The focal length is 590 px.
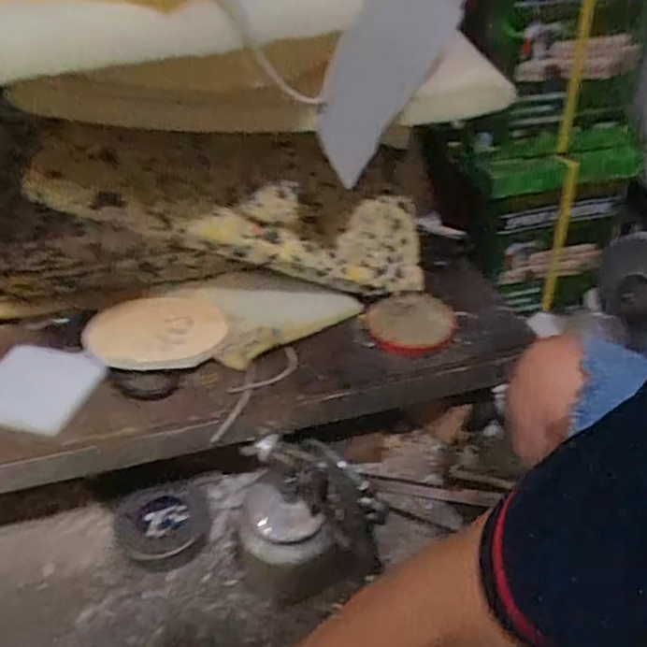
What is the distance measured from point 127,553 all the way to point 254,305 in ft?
1.06

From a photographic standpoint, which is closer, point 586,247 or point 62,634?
point 62,634

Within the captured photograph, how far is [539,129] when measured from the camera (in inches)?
33.13

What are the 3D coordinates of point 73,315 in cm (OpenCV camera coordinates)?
(-32.1, -1.0, 75.9)

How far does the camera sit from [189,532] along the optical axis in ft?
2.29

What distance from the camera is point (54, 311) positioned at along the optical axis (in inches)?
29.47

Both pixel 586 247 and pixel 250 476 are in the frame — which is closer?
pixel 250 476

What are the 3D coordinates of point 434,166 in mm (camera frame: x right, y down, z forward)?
(156, -220, 831)

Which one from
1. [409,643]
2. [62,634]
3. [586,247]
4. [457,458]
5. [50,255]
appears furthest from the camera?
[586,247]

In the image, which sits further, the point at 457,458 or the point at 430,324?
the point at 457,458

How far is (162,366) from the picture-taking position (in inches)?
25.86

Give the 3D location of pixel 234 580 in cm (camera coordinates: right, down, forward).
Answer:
(-10.0, 28.6, 65.9)

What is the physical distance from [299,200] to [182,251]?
0.16m

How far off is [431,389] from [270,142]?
353mm

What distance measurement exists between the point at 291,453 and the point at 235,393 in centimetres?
12.5

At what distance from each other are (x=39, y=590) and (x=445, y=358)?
1.708 ft

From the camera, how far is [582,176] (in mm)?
863

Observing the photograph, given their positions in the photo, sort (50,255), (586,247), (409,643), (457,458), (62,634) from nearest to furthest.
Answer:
1. (409,643)
2. (62,634)
3. (50,255)
4. (457,458)
5. (586,247)

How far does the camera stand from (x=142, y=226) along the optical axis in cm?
64.9

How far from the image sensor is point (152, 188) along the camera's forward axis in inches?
25.22

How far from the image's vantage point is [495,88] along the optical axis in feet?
2.23

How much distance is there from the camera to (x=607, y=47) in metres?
0.83

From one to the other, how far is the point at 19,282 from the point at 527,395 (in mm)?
583
